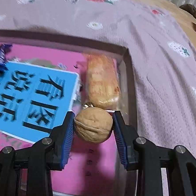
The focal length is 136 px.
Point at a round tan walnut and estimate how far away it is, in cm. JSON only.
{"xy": [93, 124], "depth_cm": 10.4}
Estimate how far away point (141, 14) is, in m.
0.43
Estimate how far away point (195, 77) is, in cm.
24.5
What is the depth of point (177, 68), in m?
0.25
